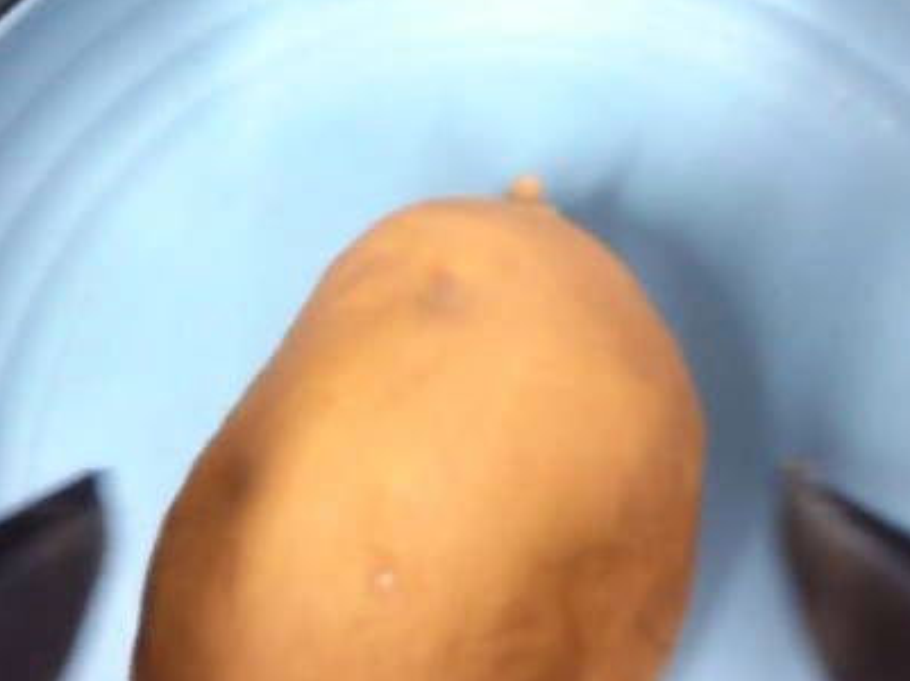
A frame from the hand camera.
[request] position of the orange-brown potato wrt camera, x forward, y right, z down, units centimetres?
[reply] (10.1, -0.3, 2.6)
